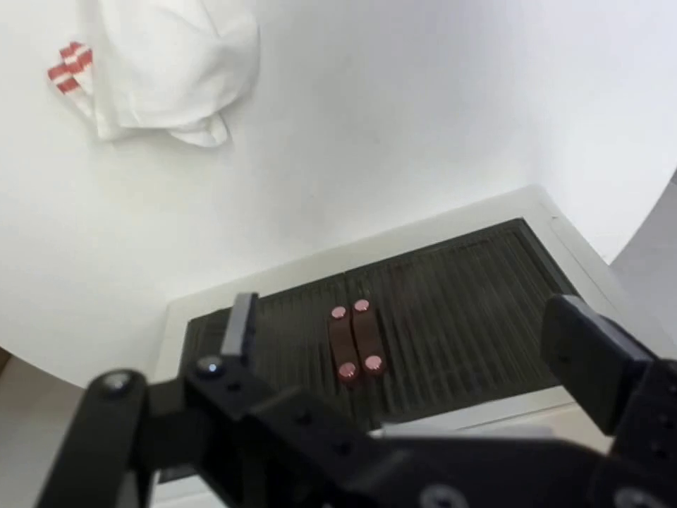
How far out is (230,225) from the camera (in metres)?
0.600

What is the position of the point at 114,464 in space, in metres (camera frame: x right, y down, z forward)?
(-0.037, 0.035, 0.084)

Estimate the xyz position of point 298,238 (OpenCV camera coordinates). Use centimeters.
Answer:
(-4.8, -1.9, 61.3)

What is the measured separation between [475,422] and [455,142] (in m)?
0.295

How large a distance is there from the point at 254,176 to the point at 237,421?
491 millimetres

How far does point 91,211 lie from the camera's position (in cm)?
58.0

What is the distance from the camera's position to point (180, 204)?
1.909 ft

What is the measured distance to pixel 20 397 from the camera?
111.9 cm

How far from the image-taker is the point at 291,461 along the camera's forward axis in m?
0.086

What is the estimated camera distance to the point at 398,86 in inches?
20.54

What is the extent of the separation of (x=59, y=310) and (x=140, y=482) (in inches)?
25.77

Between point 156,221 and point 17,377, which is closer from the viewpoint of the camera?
point 156,221

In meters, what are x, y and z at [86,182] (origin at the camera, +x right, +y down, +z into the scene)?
(-0.281, -0.080, 0.559)

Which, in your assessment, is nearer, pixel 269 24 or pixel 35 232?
pixel 269 24

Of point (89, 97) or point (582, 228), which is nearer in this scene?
point (89, 97)

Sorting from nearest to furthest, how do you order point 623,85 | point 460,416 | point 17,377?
point 460,416
point 623,85
point 17,377

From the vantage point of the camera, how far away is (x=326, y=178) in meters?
0.573

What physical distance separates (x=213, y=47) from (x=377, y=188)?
0.759 ft

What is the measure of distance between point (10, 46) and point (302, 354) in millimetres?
408

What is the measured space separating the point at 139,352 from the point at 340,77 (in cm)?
45.7

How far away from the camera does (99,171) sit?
1.813 feet

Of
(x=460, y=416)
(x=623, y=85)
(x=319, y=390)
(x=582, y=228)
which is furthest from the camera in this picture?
(x=582, y=228)

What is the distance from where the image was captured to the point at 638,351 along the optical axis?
0.440 ft
